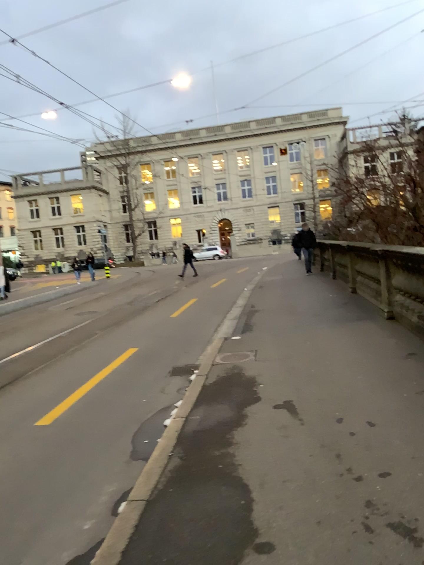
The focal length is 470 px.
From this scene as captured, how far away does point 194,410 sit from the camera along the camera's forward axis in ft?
13.9

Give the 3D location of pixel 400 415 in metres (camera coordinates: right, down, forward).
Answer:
(1.43, 1.05, 3.53)

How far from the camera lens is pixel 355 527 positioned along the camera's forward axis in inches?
90.4

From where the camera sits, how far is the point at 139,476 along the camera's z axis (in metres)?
3.06

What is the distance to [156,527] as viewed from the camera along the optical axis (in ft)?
8.19

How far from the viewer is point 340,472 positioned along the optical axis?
2.81 metres

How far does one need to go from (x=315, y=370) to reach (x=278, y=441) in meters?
1.65

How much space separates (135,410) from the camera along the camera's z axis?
4.59 m

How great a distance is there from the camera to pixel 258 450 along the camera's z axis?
129 inches

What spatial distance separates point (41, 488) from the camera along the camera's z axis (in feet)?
10.9

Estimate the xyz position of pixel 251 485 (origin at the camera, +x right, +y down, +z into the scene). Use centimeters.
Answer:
(25, 126, 282)

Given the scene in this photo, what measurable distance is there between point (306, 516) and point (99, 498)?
1.42 metres

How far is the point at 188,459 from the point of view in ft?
10.8

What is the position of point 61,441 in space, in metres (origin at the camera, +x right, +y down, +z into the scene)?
(-1.31, 1.45, 4.11)
